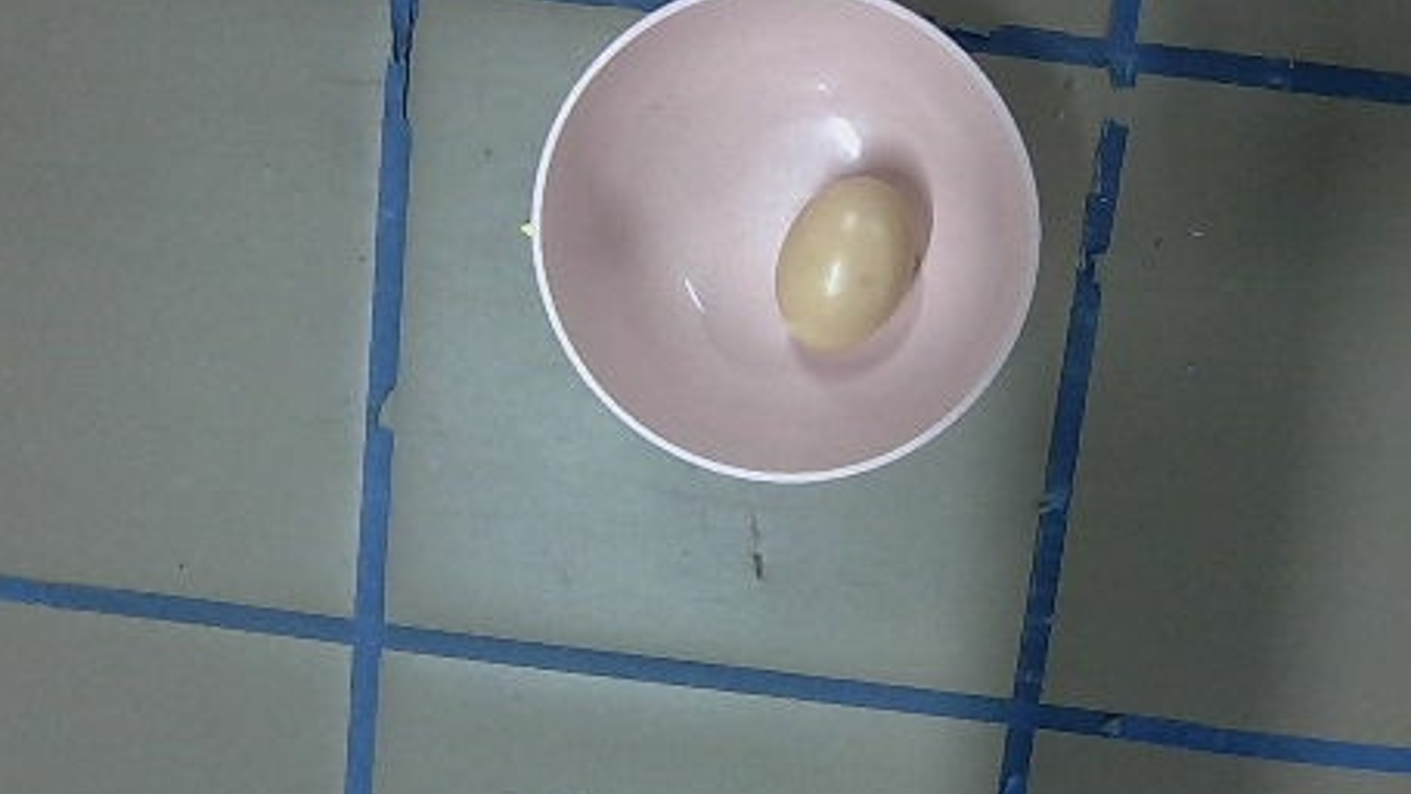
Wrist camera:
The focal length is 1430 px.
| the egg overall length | 2.3 inches. |
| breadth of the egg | 1.6 inches. |
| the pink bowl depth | 18.5 inches. |
